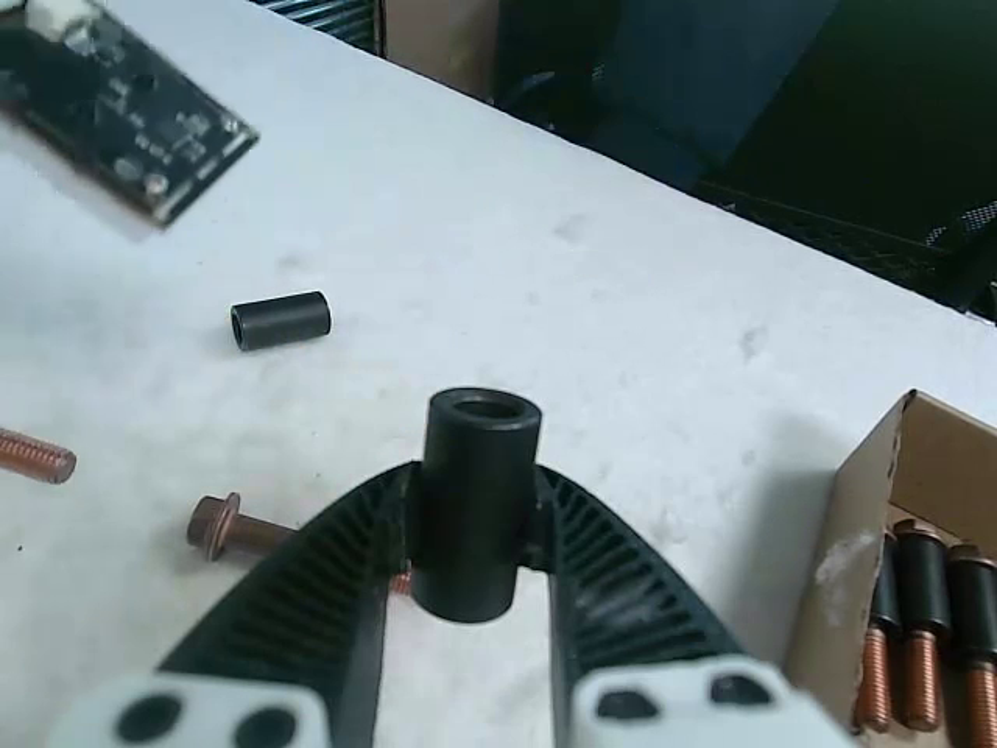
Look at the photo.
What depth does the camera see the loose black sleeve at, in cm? 26.1
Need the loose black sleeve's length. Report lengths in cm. 3.5
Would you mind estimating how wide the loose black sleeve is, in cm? 1.7
